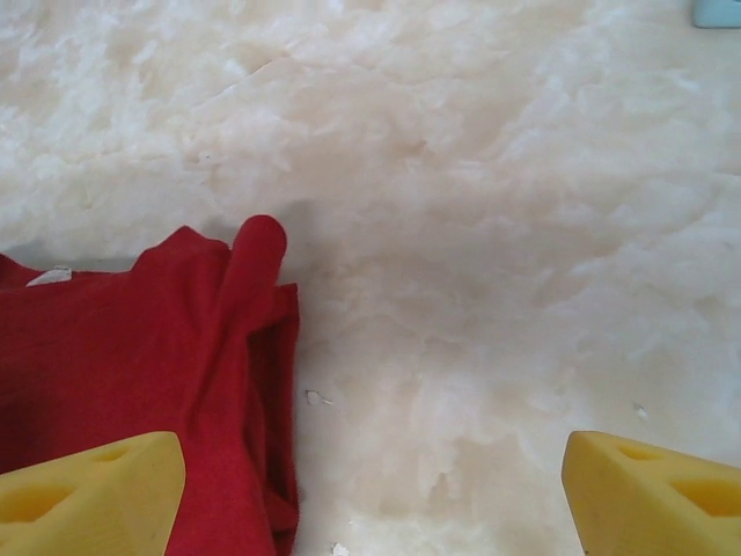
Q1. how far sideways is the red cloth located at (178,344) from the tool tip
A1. Estimate: 83 millimetres left.

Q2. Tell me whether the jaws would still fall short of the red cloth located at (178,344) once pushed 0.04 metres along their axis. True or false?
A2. True.

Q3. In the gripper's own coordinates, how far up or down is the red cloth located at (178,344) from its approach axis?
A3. Move the gripper 36 millimetres down.

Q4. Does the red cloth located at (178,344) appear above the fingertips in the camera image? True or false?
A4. True.

